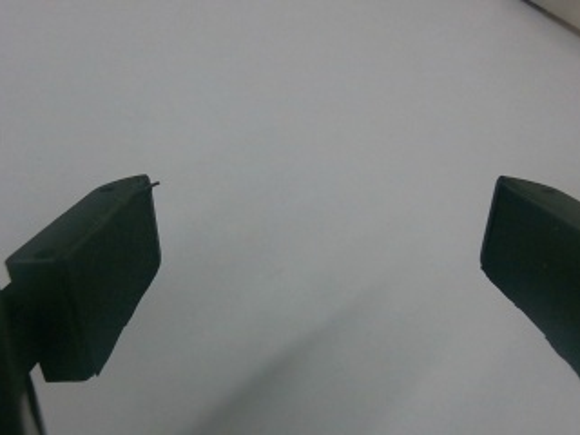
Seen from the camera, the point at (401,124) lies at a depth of 24.2 cm.
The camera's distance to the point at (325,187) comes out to 20.0 cm.
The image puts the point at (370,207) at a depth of 19.8 cm.
